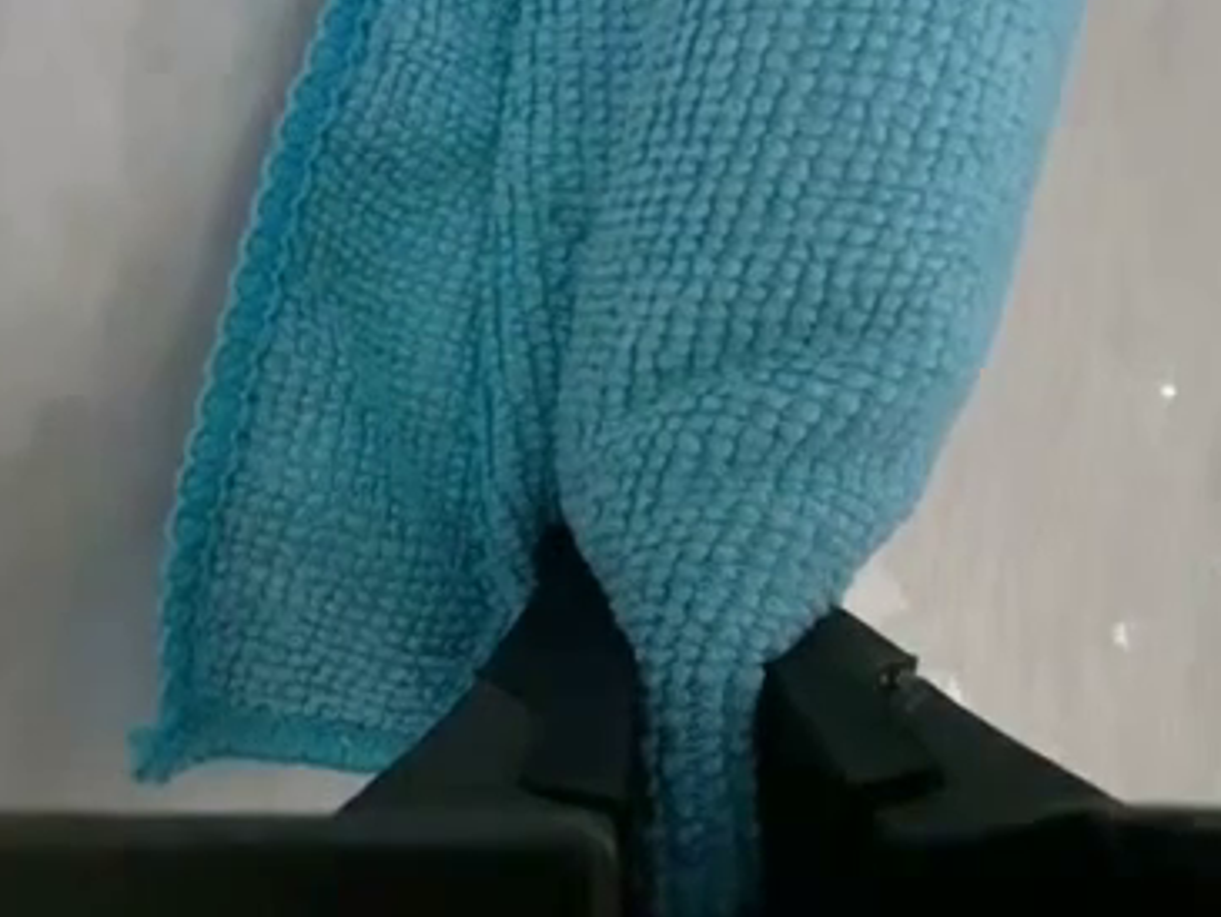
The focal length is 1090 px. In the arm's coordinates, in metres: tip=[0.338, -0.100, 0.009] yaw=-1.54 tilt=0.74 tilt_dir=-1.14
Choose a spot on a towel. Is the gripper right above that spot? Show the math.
Towel: at (643, 192)
Where the gripper would land: (563, 582)
Offset right in the image ≈ -0.013 m (measured in the arm's xy plane; from this camera angle, the point appears right of the landing spot)
Offset up in the image ≈ 0.039 m
Image right, in the arm's axes = (cos(yaw), sin(yaw)) = (cos(-1.54), sin(-1.54)) = (0.031, -1.000)
Image up, in the arm's axes = (-sin(yaw), cos(yaw)) = (1.000, 0.031)
Move = offset right · image right + offset up · image up = -0.013 · (0.031, -1.000) + 0.039 · (1.000, 0.031) = (0.039, 0.014) m
Goal = tip + move = (0.338, -0.100) + (0.039, 0.014) = (0.377, -0.086) m
Distance to move = √(0.039² + 0.014²) = 0.041 m
Lined up (within 0.02 m)? 0.041 ≥ 0.02, so no
